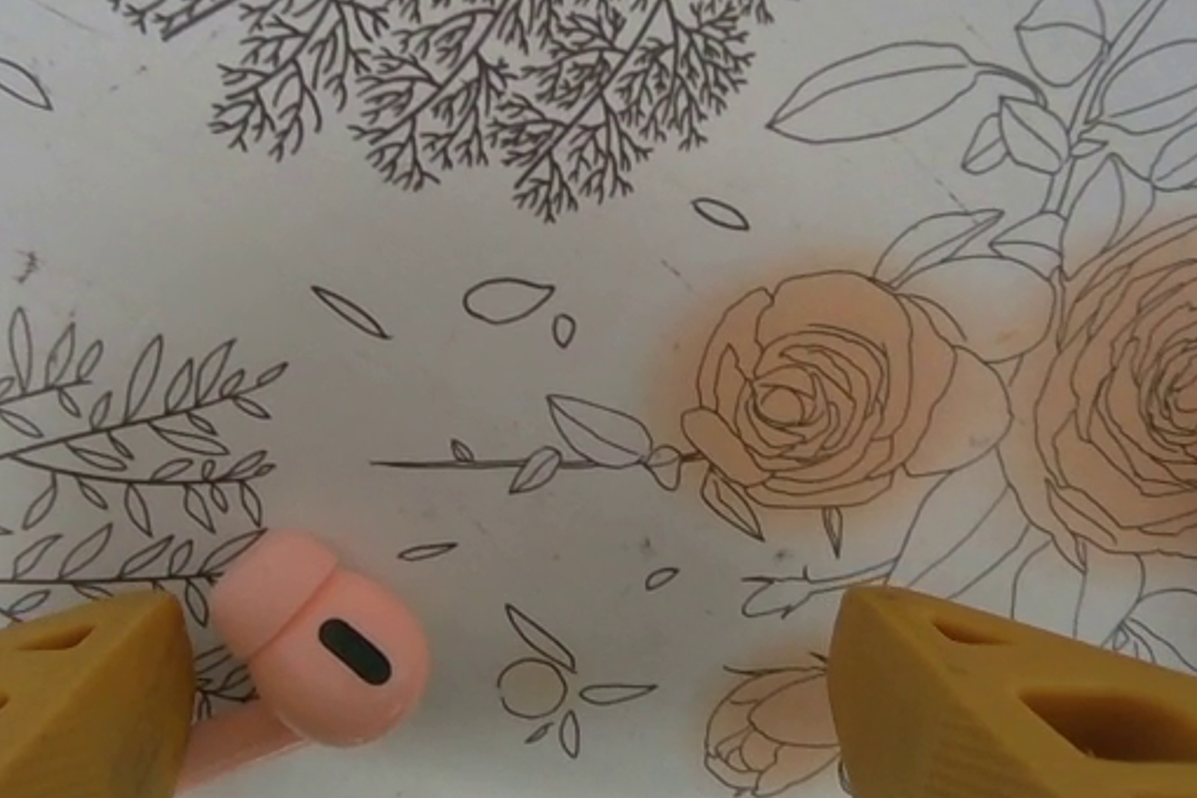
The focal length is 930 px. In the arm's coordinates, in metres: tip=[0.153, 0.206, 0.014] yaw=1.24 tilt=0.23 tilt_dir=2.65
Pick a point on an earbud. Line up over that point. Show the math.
Earbud: pixel (320, 641)
Spot straight below the gripper: (511, 610)
Gap right in the image ≈ -0.018 m
Gap up in the image ≈ 0.003 m
Image right, in the arm's axes = (cos(yaw), sin(yaw)) = (cos(1.24), sin(1.24)) = (0.325, 0.946)
Image up, in the arm's axes = (-sin(yaw), cos(yaw)) = (-0.946, 0.325)
Move = gap right * image right + gap up * image up = -0.018 * (0.325, 0.946) + 0.003 * (-0.946, 0.325) = (-0.009, -0.016) m
Target = tip + move = (0.153, 0.206) + (-0.009, -0.016) = (0.144, 0.190) m
Length of the move = sqrt((-0.009)^2 + (-0.016)^2) = 0.018 m
Lined up already (within 0.02 m)? 0.018 < 0.02, so yes
